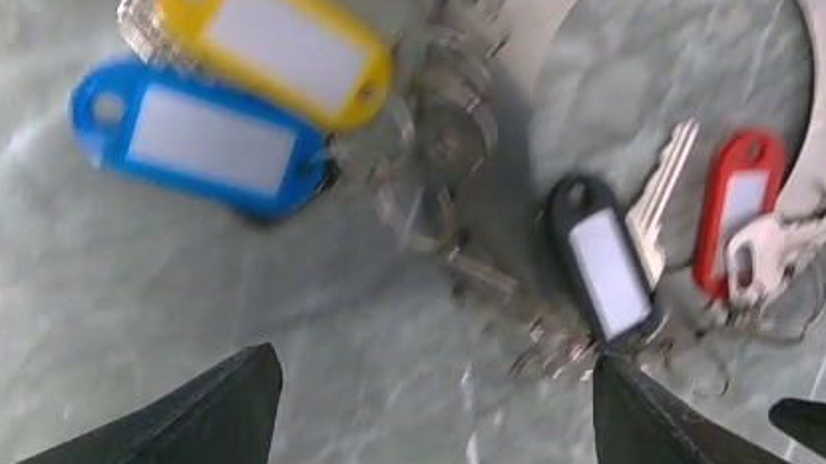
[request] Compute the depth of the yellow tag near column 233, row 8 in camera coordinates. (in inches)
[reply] Maybe 5.9 inches.
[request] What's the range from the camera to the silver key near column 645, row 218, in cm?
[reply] It's roughly 20.6 centimeters from the lens.
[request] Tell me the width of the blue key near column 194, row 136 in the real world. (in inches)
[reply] Looks like 0.9 inches.
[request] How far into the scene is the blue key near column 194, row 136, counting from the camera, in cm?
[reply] Its depth is about 15.5 centimeters.
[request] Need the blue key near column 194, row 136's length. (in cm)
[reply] Maybe 5.1 centimeters.
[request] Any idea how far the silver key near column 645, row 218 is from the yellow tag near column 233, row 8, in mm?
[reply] Somewhere around 114 millimeters.
